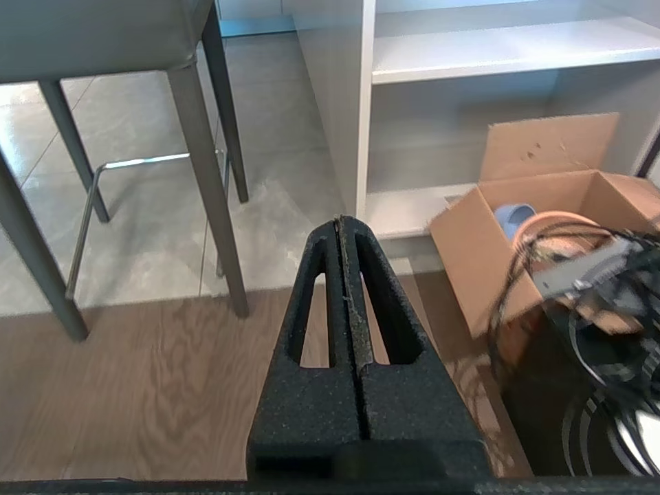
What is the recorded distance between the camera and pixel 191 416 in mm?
824

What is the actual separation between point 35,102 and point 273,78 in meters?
1.07

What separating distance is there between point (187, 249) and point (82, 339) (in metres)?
0.34

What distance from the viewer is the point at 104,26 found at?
0.58 m

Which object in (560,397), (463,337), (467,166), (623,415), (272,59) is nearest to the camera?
(623,415)

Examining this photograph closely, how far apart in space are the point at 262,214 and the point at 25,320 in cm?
65.0

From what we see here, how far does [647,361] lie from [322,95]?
112.8 cm

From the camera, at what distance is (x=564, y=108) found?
1194 millimetres

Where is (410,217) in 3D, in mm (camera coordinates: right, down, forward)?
(184, -70, 1048)

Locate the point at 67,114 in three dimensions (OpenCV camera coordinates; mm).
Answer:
(-641, -324, 1038)

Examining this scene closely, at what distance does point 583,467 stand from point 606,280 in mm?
247

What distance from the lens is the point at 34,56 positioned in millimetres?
585

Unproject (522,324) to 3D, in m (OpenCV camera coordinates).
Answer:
(0.323, 0.131, 0.767)

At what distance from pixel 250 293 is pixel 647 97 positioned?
94.3cm

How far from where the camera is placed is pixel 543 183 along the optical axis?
3.212ft

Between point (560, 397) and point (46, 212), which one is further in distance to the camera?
point (46, 212)

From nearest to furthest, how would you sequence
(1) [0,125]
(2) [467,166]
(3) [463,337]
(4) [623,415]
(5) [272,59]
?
1. (4) [623,415]
2. (3) [463,337]
3. (2) [467,166]
4. (1) [0,125]
5. (5) [272,59]

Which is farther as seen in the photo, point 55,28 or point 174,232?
point 174,232

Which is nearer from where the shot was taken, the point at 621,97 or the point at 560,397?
the point at 560,397

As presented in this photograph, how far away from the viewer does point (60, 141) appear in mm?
1624

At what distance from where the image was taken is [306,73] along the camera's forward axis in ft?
6.71

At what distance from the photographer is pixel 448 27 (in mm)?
934

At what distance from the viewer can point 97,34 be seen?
1.907ft
